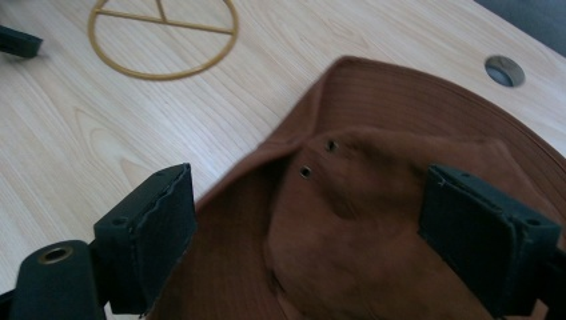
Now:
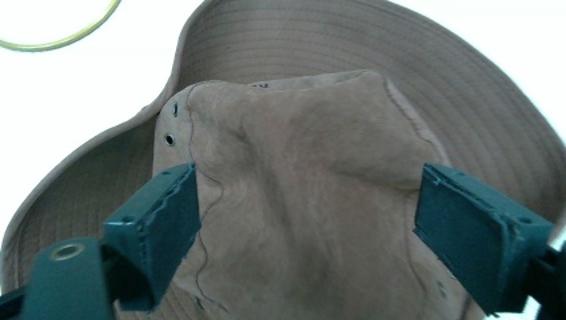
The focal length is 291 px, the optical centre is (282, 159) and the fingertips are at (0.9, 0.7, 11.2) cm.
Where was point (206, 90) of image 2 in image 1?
[377, 132]
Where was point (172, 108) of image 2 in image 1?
[326, 145]
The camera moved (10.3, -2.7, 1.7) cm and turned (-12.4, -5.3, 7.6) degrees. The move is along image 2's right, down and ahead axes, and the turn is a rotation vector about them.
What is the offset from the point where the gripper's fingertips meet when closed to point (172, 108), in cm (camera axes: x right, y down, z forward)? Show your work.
In image 1: (326, 145)
Lens distortion: small
Without the rotation = (326, 145) rotated by (12.4, 5.3, -7.6) degrees = (350, 71)
Parallax in x = 350 - 172 = 178 px
Pixels from centre = 350 - 282 = 68 px
Depth = (focal length × move right - pixels from centre × move ahead) / parallax = (291 × 10.3 - 68 × 1.7) / 178 = (2997.3 - 115.6) / 178 = 2881.7 / 178 = 16.2 cm
Right of the camera = (x - centre x) × depth / focal length = (172 - 282) × 16.2 / 291 = -6.1 cm
Down from the camera = (y - centre y) × depth / focal length = (108 - 159) × 16.2 / 291 = -2.8 cm
Offset = (right, down, depth) - fingertips = (-6.1, -2.8, 16.2) - (0.9, 0.7, 11.2) = (-7.0, -3.5, 5.0) cm
Between the fingers? no
